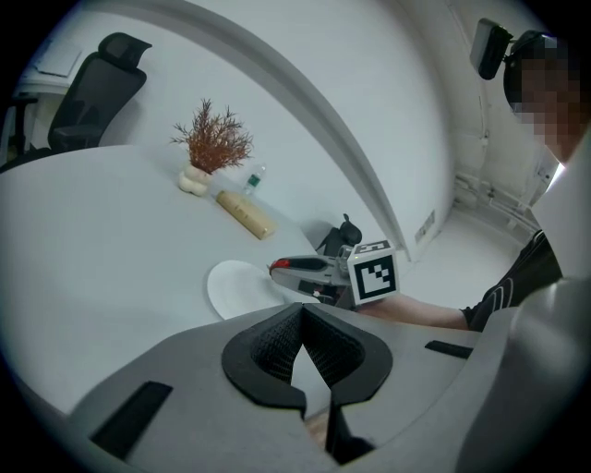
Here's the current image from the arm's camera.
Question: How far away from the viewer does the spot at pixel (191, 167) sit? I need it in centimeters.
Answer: I'd estimate 31.2 cm.

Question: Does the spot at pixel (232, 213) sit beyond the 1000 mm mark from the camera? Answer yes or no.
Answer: No.

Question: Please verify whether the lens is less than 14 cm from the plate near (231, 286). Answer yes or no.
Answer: No.

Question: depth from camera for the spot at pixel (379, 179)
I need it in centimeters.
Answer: The camera is 99.9 cm from the spot at pixel (379, 179).

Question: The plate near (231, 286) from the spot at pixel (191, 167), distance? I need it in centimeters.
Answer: The distance is about 34.7 cm.

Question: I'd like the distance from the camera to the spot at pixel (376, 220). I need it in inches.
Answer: The spot at pixel (376, 220) sits about 57.0 in away.

